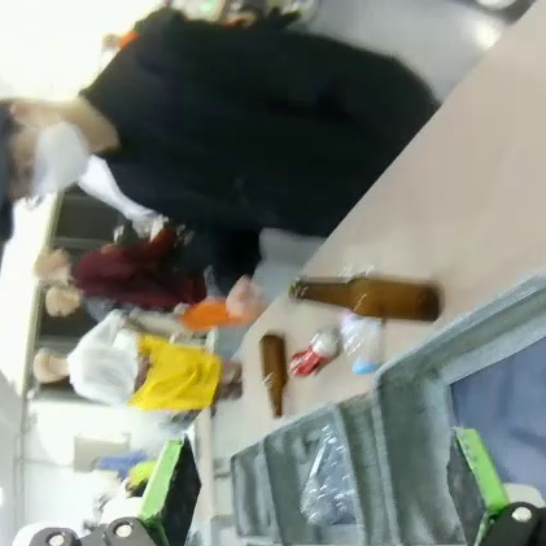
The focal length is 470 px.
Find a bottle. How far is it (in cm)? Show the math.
Location: (388, 298)
Edges: (363, 315), (367, 276)
Size in pixels = √((367 − 363)² + (315 − 276)²) = 39 px
Physical size ≈ 4.5 cm
Depth = focal length × physical size ÷ size in pixels = 470 × 4.5 ÷ 39 = 54.2 cm
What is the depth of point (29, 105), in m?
0.630
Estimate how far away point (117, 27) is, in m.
3.692
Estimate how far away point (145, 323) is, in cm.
285.9
